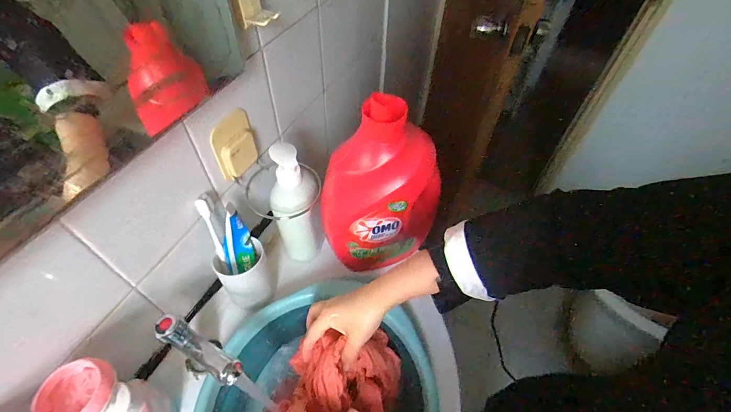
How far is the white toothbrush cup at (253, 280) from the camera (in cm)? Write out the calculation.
Edges: (215, 254), (242, 309)
Physical span ~ 9.1 cm
Span in pixels = sqrt((242 - 215)**2 + (309 - 254)**2) = 61 px
Focal length ~ 350 px
Depth = focal length * physical span / span in pixels = 350 * 9.1 / 61 = 52.2 cm
